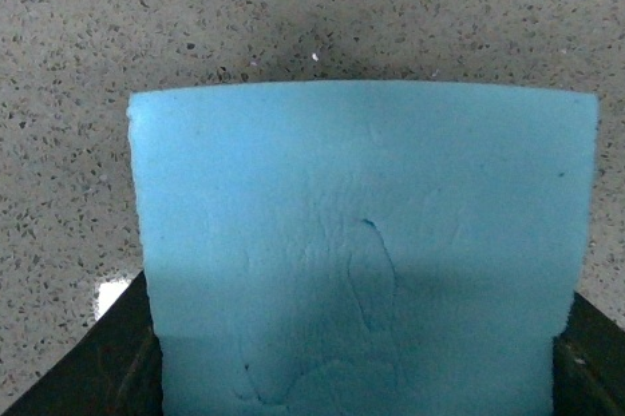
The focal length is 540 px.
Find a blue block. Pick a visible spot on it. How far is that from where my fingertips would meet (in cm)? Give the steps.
Where the fingertips would meet: pixel (332, 248), depth ≈ 10.2 cm
Blue block: pixel (364, 248), depth ≈ 6.8 cm
Forward = object depth - fingertip depth = 6.8 - 10.2 = -3.4 cm
Right of the fingertips ≈ 0.1 cm
Down from the fingertips ≈ -0.7 cm
Total distance = √(forward² + right² + down²) = √((-3.4)² + 0.1² + (-0.7)²) = 3.5 cm
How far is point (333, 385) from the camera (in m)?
0.069
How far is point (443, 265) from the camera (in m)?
0.068
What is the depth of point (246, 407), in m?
0.069
